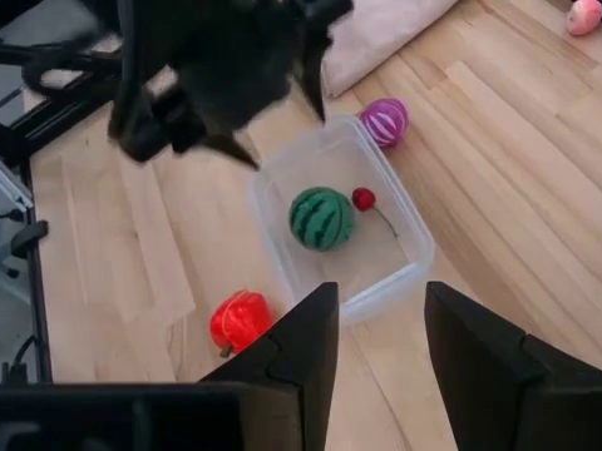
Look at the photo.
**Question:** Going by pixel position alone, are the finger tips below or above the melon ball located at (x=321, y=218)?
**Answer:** Below.

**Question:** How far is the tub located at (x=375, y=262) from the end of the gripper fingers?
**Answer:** About 28 cm.

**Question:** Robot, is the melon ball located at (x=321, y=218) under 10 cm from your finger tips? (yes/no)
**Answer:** No.

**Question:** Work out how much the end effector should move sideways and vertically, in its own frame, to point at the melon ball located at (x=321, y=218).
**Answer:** Left by 4 cm, down by 7 cm.

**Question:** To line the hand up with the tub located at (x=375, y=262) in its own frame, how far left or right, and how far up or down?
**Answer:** Right by 1 cm, down by 11 cm.

